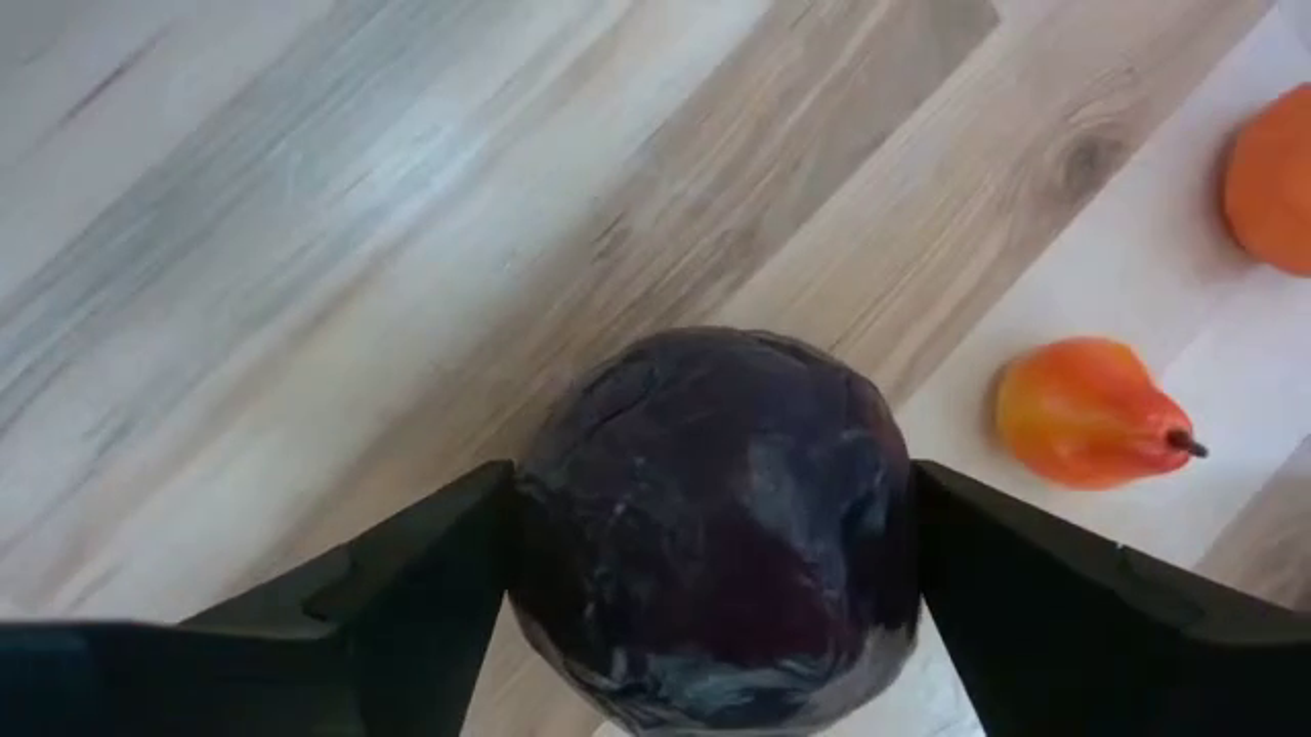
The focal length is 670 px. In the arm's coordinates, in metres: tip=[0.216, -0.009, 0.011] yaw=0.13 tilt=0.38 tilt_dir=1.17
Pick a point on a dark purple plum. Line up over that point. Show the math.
Dark purple plum: at (713, 527)
Going straight down, the gripper lands at: (721, 491)
Offset right in the image ≈ -0.008 m
Offset up in the image ≈ 0.000 m
Image right, in the arm's axes = (cos(yaw), sin(yaw)) = (cos(0.13), sin(0.13)) = (0.992, 0.130)
Image up, in the arm's axes = (-sin(yaw), cos(yaw)) = (-0.130, 0.992)
Move = offset right × image right + offset up × image up = -0.008 × (0.992, 0.130) + 0.000 × (-0.130, 0.992) = (-0.008, -0.001) m
Target = tip + move = (0.216, -0.009) + (-0.008, -0.001) = (0.208, -0.010) m
Length of the move = √((-0.008)² + (-0.001)²) = 0.008 m
Lined up already (within 0.02 m)? 0.008 < 0.02, so yes
